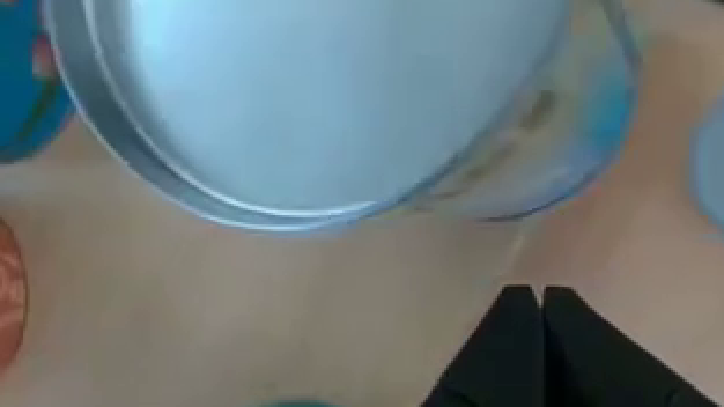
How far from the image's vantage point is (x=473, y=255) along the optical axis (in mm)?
176

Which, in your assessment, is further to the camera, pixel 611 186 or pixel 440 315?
pixel 611 186

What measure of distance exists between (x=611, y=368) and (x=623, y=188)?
24.1 centimetres

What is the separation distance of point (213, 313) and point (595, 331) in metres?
0.134

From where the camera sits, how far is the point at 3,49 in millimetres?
201

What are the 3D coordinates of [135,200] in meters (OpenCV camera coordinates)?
(-0.061, -0.001, 0.213)

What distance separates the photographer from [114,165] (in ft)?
0.708

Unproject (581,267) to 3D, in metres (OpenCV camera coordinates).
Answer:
(0.093, 0.027, 0.308)

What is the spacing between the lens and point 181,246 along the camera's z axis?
0.207 metres

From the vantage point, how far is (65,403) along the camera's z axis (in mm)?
219

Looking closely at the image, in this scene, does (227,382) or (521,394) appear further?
(227,382)

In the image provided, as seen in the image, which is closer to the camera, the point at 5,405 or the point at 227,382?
the point at 227,382

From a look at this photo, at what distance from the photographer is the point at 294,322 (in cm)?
19.3

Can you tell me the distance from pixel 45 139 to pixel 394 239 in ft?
0.349

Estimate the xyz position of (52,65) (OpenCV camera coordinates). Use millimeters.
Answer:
(-84, -38, 216)

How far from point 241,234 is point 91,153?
52mm

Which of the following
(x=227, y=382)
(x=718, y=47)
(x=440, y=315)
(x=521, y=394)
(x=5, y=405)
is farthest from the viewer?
(x=718, y=47)

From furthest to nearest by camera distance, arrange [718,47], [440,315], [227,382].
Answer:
[718,47] → [227,382] → [440,315]

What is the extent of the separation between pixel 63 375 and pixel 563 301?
16.8cm

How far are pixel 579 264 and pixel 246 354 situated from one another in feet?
0.541

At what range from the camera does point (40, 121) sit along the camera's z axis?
0.216 m

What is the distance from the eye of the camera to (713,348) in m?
0.286

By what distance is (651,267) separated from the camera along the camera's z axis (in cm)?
29.7
